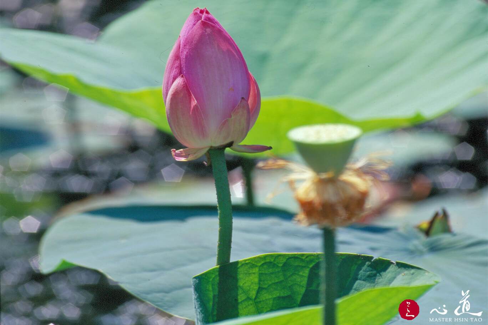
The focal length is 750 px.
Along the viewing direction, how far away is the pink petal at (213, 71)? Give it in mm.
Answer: 519 mm.
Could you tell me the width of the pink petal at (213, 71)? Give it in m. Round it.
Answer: 0.04 m.
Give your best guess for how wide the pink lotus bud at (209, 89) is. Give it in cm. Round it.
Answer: 7 cm.
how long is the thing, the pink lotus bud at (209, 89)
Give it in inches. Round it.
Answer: 4 in.
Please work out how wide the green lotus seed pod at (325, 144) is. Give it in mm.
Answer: 47 mm.
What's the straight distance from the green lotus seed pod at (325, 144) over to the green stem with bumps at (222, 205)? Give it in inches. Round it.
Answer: 3 in.
